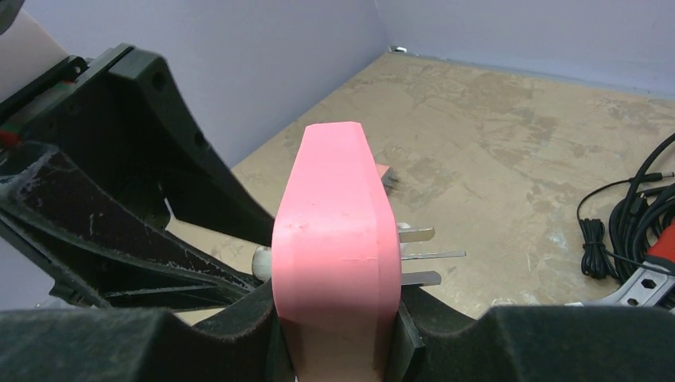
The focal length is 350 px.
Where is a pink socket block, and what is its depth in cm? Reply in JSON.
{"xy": [336, 255], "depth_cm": 8.0}
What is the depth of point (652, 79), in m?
0.440
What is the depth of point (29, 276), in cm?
59.5
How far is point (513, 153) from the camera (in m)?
0.439
